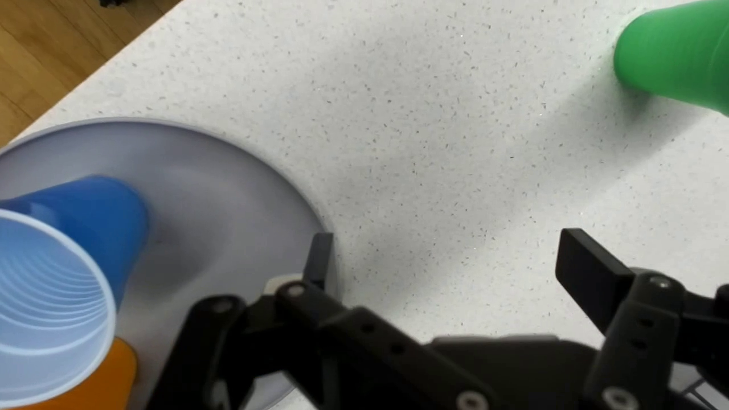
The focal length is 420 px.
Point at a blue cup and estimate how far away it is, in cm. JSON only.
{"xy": [74, 224], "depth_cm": 17.9}
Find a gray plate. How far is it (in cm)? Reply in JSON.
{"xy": [236, 225], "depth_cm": 30.1}
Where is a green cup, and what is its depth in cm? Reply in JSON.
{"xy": [672, 49], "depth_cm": 26.7}
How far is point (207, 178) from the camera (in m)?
0.284
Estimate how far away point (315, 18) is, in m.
0.268
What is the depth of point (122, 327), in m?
0.310
